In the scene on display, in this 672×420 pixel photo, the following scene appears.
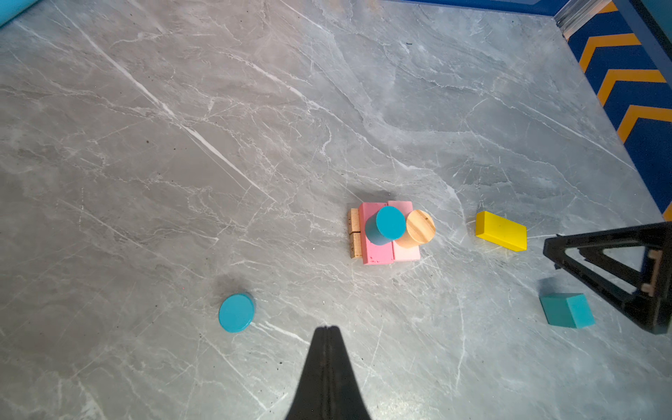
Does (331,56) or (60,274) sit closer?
(60,274)

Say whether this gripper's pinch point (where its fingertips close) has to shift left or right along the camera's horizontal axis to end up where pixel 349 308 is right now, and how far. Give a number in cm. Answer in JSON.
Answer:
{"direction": "right", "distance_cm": 2.3}

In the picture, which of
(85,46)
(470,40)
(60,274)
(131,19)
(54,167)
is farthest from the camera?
(470,40)

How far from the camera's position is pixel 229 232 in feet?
0.803

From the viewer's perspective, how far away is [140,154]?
0.824ft

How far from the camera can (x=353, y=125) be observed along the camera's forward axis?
1.035 ft

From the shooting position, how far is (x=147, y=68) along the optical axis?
0.282m

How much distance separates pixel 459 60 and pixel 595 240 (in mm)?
333

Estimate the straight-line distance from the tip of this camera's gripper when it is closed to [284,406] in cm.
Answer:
17.0

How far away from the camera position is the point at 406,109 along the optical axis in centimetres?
34.2

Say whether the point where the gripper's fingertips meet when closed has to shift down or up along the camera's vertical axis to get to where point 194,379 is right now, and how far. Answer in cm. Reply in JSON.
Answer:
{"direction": "down", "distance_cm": 9.0}

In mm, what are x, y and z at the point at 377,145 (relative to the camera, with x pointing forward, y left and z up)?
(314, -67, 75)

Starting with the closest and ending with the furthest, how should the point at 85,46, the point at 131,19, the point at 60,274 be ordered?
the point at 60,274
the point at 85,46
the point at 131,19

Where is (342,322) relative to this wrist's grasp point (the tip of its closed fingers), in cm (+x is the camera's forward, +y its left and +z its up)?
(14.7, -1.6, -6.1)

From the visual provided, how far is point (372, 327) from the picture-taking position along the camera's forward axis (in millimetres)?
245

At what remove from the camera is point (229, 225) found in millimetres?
247

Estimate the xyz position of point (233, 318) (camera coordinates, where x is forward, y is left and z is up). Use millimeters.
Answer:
(197, 78, -88)

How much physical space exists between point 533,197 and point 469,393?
0.861 feet

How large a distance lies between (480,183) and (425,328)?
201 millimetres

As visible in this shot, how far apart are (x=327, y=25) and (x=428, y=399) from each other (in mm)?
470

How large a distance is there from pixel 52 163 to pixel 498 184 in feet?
1.724

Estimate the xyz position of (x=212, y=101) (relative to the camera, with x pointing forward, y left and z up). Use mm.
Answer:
(286, 140, 118)

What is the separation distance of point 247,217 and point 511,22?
60.4cm

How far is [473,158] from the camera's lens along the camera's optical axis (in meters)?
0.339

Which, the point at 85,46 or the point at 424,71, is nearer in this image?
the point at 85,46

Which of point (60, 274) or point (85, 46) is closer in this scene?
point (60, 274)

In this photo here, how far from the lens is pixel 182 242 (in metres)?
0.234
